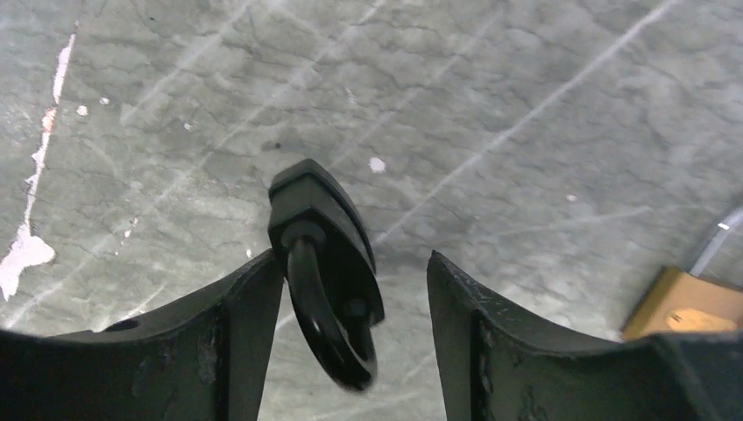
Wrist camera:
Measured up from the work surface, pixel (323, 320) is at 7.9 centimeters.
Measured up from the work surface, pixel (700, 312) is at 1.5 centimeters.
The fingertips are 2.4 centimeters off the work surface.
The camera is 15.5 centimeters above the work surface.
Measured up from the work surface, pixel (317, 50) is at 0.0 centimeters.
